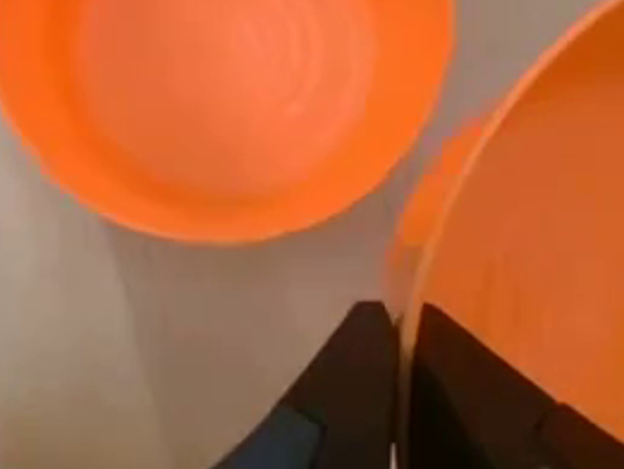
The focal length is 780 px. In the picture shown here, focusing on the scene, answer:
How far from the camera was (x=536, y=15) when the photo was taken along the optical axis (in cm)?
24.7

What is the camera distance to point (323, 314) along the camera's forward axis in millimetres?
239

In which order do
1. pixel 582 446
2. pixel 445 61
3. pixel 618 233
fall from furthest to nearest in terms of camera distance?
pixel 445 61
pixel 618 233
pixel 582 446

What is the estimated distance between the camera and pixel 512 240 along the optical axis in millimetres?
135

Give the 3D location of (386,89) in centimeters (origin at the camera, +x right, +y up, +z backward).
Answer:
(2.3, 4.4, -23.2)

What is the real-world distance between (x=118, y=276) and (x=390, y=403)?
0.569ft

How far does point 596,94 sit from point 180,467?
16.5cm

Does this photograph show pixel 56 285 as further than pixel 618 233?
Yes

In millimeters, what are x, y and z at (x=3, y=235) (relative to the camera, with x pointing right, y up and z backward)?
(-92, 0, -233)

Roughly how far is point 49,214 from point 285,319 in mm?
78

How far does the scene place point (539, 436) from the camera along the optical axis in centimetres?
6.7

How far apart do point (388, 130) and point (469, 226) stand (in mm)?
94

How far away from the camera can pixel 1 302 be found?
232 millimetres

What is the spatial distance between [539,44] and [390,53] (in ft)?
0.171

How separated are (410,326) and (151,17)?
171 millimetres

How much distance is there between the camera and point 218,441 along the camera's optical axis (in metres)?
0.235

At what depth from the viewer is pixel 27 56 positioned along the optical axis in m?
0.211

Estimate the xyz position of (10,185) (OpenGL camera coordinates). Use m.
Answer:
(-0.091, 0.015, -0.233)

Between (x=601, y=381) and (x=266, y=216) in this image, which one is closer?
(x=601, y=381)

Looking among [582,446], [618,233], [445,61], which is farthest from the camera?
[445,61]

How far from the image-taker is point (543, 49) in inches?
9.72

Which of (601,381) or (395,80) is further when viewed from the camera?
(395,80)

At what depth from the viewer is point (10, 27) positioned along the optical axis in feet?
0.681
